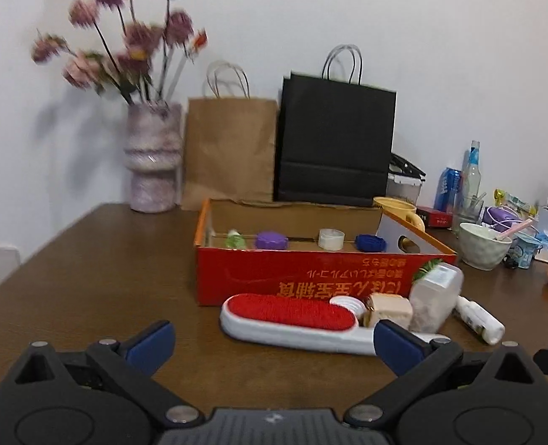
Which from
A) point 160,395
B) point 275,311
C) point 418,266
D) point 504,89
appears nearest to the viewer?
point 160,395

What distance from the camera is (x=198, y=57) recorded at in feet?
2.21

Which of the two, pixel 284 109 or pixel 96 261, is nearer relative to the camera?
pixel 96 261

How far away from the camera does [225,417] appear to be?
0.06 m

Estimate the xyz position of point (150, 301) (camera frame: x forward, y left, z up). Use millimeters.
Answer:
(328, 140, -88)

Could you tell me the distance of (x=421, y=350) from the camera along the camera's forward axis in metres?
0.10

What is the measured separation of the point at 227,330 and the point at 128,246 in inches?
10.88

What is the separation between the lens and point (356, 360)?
0.27 metres

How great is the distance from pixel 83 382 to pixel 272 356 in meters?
0.21

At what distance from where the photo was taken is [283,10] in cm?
66.1

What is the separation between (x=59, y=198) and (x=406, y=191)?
3.021ft

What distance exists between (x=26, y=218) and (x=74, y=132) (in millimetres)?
304

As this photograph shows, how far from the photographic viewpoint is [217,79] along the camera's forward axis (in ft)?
2.28

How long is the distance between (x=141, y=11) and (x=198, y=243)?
684mm

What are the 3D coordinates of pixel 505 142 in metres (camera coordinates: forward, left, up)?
(0.836, -0.791, 0.291)

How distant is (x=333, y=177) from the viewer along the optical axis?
68.6 centimetres

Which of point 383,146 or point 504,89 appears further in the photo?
point 504,89

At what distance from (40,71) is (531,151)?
1620mm

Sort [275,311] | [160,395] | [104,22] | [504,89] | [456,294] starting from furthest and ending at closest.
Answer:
[504,89] → [104,22] → [456,294] → [275,311] → [160,395]

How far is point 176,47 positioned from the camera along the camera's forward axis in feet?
2.16

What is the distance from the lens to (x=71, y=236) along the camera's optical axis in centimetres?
48.1

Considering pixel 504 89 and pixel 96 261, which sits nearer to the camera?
pixel 96 261

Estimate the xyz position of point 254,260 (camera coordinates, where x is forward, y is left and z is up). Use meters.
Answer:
(0.318, 0.020, -0.039)
